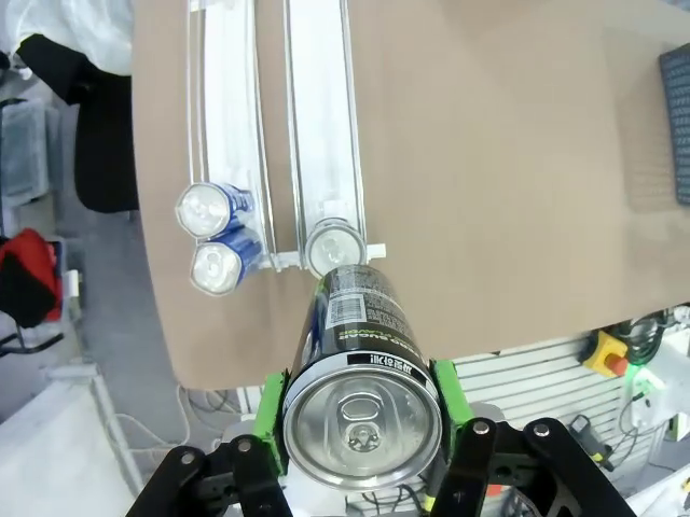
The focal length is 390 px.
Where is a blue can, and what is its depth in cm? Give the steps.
Pixel: (223, 259)
Edge pixels: (215, 238), (237, 286)
Apparent size = sqrt((237 - 215)^2 + (286 - 238)^2) = 53 px
True size ≈ 4.9 cm
Depth = focal length * true size / apparent size = 390 * 4.9 / 53 = 36.1 cm
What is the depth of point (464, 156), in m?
0.479
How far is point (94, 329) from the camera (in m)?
1.392
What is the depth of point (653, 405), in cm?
67.9
